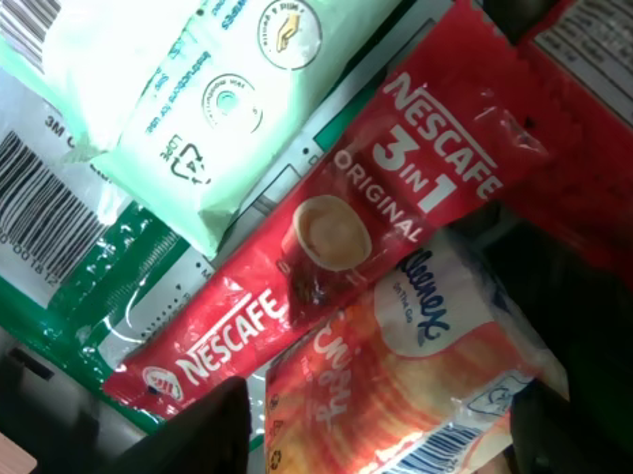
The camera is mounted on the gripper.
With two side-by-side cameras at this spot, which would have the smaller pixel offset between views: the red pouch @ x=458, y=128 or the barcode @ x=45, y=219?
the barcode

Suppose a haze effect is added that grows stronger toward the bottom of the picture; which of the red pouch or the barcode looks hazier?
the barcode

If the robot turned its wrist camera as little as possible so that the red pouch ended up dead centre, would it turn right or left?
right

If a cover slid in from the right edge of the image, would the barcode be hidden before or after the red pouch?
after

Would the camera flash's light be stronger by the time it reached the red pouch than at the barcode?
yes

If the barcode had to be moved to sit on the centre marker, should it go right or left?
right

